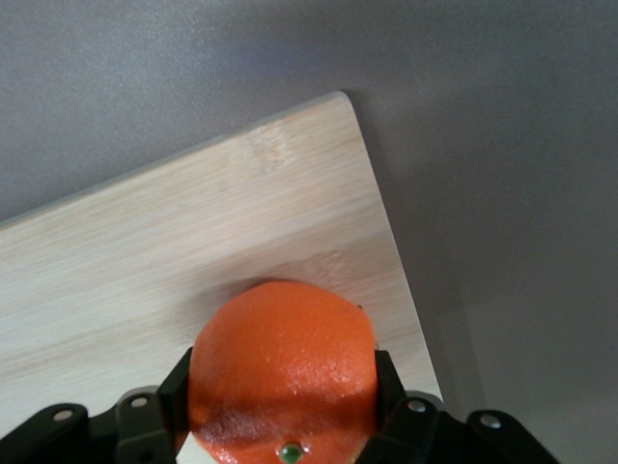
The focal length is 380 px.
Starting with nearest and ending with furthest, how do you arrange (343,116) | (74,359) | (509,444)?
(509,444), (343,116), (74,359)

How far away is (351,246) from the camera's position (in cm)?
15.2

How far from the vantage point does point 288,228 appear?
0.15 m

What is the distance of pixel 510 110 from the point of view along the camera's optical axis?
14.2cm

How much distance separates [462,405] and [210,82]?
8.37 inches

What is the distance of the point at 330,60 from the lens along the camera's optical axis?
133 millimetres

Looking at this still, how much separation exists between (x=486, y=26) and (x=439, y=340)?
14.2 cm

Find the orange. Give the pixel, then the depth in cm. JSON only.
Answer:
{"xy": [284, 366], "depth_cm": 11.6}

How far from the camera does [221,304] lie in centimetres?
16.4

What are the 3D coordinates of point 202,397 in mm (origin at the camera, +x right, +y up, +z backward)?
(-35, -51, -118)

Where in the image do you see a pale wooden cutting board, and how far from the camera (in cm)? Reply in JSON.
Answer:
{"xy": [193, 242], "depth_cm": 15.0}

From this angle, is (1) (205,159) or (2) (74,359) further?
(2) (74,359)

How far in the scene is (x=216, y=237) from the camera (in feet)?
0.49

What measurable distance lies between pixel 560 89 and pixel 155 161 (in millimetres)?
157

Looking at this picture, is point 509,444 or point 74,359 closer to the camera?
point 509,444

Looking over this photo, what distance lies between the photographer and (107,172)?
15.0 centimetres

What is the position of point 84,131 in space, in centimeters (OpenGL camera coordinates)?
(-8.8, 4.0, -14.3)

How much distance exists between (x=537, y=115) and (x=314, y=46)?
8.9 cm

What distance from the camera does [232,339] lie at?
121mm
